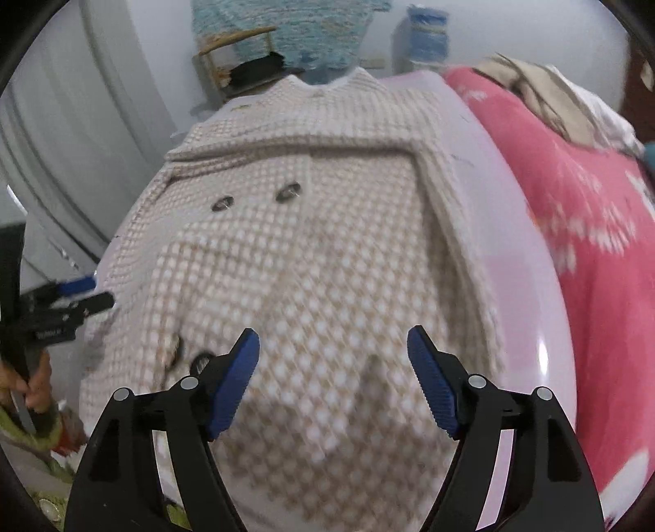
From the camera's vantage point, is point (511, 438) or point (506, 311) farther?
point (506, 311)

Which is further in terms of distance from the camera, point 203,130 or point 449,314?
point 203,130

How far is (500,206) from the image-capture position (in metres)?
0.195

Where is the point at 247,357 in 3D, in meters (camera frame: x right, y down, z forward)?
(-0.036, 0.037, 0.097)

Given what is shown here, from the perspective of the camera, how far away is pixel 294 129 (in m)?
0.273

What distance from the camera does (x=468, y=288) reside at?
15.2cm

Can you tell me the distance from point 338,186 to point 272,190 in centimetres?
6.8

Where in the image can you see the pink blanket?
(593, 245)

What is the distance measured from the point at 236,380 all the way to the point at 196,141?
39.2 centimetres

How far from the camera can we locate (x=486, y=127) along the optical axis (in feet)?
0.942

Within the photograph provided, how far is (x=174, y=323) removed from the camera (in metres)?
0.154

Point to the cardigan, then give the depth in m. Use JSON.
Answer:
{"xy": [310, 254], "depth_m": 0.198}

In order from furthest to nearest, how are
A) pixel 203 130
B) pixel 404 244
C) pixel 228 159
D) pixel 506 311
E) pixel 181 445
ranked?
1. pixel 203 130
2. pixel 228 159
3. pixel 404 244
4. pixel 506 311
5. pixel 181 445

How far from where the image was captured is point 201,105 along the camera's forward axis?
1.308 m

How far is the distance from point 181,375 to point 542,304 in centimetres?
27.1

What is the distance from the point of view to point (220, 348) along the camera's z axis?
0.150m

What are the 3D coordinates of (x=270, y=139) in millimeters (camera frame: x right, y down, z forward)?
(-78, -160, 275)

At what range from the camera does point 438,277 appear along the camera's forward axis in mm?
169

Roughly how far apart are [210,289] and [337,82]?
1.518 feet
